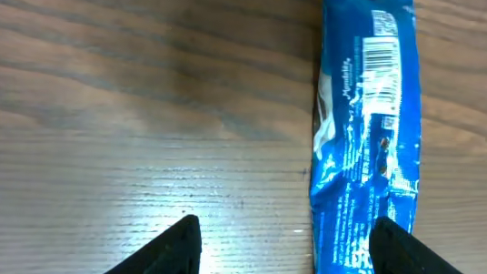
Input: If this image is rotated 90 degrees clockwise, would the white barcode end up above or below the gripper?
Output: below
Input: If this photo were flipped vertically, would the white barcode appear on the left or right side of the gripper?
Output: right
